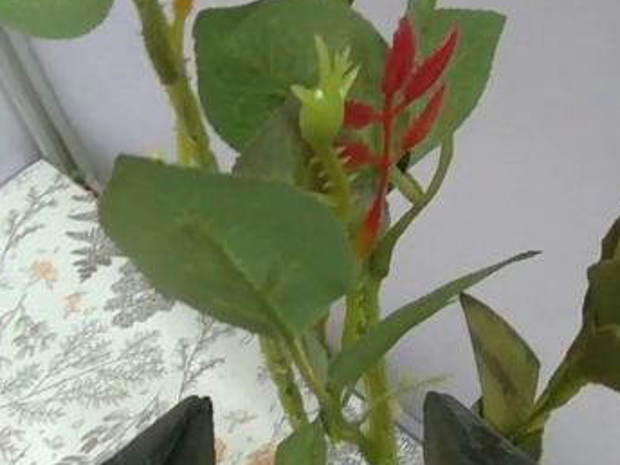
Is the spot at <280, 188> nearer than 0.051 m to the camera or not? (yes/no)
no
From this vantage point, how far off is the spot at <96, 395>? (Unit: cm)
about 50.7 cm
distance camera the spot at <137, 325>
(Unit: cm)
about 54.0 cm
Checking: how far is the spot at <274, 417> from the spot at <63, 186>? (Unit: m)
about 0.283 m
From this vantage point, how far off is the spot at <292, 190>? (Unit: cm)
about 10.3 cm
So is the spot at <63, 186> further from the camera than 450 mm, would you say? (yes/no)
yes
